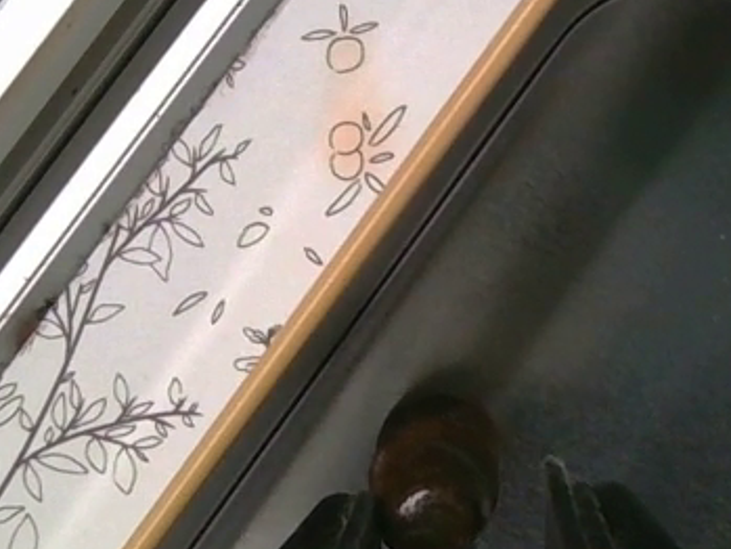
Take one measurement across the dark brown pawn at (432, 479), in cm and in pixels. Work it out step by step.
Actual size ≈ 1.6 cm
Edge pixels: (369, 479), (497, 479)
Size in pixels = 497 - 369 = 128 px
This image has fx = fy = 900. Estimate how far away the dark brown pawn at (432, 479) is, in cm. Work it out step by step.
Distance from the camera = focal length · actual size / size in pixels = 900 · 1.6 / 128 = 11.2 cm
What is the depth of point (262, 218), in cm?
13.6
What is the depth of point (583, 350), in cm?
13.0
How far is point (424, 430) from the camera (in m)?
0.116
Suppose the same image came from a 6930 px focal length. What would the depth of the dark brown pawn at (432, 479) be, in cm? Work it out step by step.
Distance from the camera = focal length · actual size / size in pixels = 6930 · 1.6 / 128 = 86.6 cm
